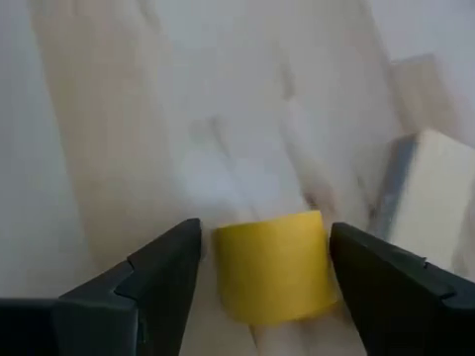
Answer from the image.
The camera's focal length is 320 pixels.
Question: To reach the small yellow plastic cube block located at x=274, y=266, does the tan rectangular plastic block located at x=431, y=198 need to go left or right, judging by the image?
Answer: Left

Question: Should the tan rectangular plastic block located at x=431, y=198 go down or up in the frame in order to reach the small yellow plastic cube block located at x=274, y=266?
Answer: Down

Question: Is the 8.4 cm opening of the gripper wide enough for the small yellow plastic cube block located at x=274, y=266? (yes/no)
Answer: Yes

